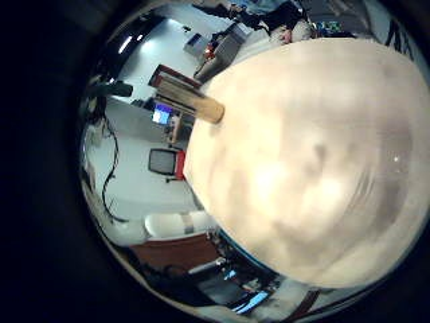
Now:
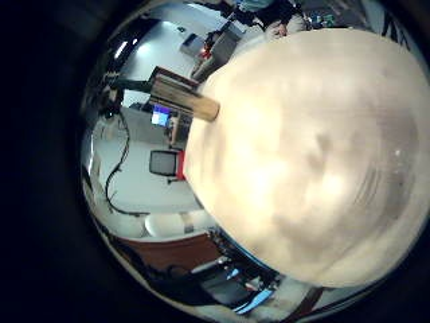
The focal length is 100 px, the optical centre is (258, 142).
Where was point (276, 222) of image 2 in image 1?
[275, 225]
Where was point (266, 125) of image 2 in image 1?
[268, 131]
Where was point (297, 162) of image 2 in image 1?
[297, 168]
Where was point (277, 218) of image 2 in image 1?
[276, 221]
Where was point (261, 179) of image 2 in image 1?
[262, 183]
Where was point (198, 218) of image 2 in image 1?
[198, 219]
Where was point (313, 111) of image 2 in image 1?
[314, 119]
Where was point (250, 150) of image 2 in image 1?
[252, 154]
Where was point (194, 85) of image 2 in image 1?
[196, 85]
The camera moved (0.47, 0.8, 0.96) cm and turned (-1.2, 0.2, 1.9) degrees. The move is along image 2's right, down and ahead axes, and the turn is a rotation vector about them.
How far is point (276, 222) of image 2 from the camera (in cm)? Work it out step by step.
In image 1: (275, 225)
Lens distortion: too large to triangulate
Estimated depth ≈ 18.4 cm
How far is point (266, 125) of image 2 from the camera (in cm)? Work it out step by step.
In image 1: (268, 131)
Lens distortion: small
Without the rotation = (268, 131) rotated by (1.2, -0.2, -1.9) degrees = (267, 129)
Parallax in y = 129 - 125 = 4 px, too small to triangulate
Estimated depth ≈ 24.8 cm
